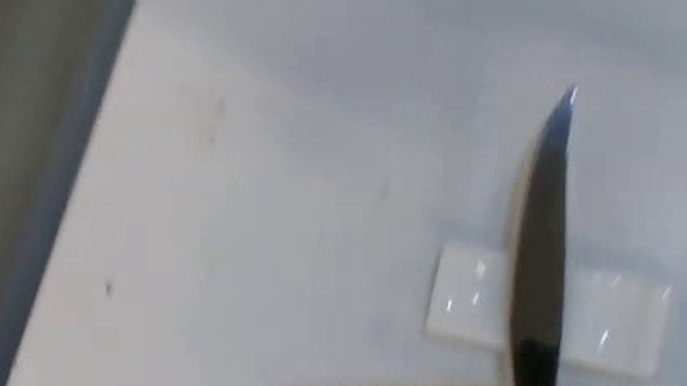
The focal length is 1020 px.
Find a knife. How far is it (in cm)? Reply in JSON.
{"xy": [542, 239], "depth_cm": 32.6}
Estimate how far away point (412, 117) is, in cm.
35.2
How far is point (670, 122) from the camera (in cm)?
33.2
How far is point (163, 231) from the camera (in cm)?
36.9
